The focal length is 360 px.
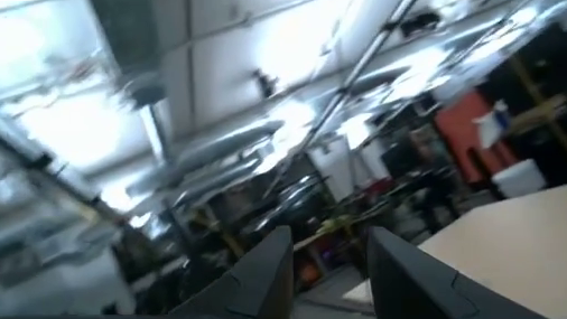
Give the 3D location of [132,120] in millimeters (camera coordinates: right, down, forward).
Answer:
(-1686, -436, 4159)

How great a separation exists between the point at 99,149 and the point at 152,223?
4.672 feet

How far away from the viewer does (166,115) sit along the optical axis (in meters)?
4.306

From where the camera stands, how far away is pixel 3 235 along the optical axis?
4290 mm

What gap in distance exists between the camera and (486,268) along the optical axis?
0.840 meters

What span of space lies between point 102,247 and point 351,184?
3.665m

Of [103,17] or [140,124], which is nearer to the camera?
[103,17]

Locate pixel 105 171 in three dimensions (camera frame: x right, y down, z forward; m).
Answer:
(-2.302, 0.164, 4.789)

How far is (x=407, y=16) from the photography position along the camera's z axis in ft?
15.650

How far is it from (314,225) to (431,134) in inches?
87.25

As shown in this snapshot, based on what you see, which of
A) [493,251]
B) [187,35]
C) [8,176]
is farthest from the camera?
[8,176]

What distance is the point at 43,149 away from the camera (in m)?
3.868

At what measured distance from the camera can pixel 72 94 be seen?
3462mm

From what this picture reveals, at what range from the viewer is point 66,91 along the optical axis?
3.408 m

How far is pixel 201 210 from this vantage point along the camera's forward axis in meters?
5.658

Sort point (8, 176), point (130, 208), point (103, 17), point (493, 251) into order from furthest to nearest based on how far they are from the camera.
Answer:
point (130, 208)
point (8, 176)
point (103, 17)
point (493, 251)

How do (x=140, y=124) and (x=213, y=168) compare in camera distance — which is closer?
(x=140, y=124)

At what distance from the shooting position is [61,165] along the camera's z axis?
4.197m

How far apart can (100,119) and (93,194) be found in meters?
1.260

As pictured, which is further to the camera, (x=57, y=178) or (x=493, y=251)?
(x=57, y=178)

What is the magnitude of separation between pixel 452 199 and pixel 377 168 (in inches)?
55.07

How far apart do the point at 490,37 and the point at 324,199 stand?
353.1 cm

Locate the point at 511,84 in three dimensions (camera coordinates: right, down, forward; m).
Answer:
(2.288, -0.753, 3.597)
